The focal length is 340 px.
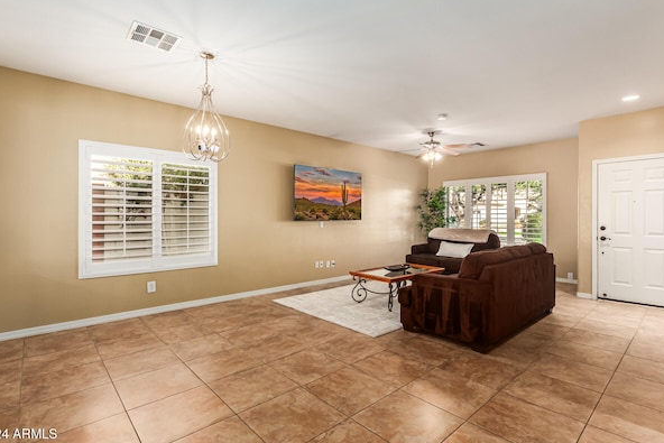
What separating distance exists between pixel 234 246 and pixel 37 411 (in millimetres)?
3088

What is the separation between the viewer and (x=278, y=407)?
7.46 feet

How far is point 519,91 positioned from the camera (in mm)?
3969

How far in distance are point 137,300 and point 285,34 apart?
11.8ft

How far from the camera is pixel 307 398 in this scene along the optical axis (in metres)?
2.38

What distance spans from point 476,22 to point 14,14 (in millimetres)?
3459

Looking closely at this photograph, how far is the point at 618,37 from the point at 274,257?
488cm

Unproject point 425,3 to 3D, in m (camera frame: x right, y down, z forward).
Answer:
(0.66, -1.53, 2.37)

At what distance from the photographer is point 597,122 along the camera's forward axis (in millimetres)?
4982

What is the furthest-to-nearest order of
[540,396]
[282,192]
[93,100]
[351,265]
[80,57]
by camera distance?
1. [351,265]
2. [282,192]
3. [93,100]
4. [80,57]
5. [540,396]

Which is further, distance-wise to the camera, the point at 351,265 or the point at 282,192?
the point at 351,265

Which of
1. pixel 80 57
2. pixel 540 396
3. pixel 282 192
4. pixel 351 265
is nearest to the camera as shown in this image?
pixel 540 396

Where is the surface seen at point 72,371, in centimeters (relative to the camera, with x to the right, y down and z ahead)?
(-210, 122, 282)

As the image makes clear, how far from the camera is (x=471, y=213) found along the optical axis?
25.1 ft

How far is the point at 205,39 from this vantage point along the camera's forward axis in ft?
9.47

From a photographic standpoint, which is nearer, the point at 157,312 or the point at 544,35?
the point at 544,35

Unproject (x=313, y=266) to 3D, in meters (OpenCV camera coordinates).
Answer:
(-0.33, 0.81, 6.21)

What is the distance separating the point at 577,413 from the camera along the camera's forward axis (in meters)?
2.17

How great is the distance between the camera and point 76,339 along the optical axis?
353cm

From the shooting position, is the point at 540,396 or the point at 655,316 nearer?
the point at 540,396

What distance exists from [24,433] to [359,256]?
5503 millimetres

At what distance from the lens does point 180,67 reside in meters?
3.46

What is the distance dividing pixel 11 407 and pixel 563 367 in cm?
406
